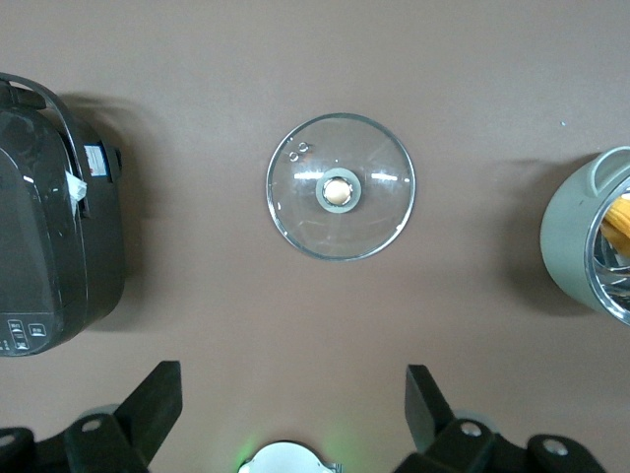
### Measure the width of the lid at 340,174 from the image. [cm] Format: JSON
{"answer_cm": 24.0}

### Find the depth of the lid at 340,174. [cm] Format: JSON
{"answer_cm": 57.6}

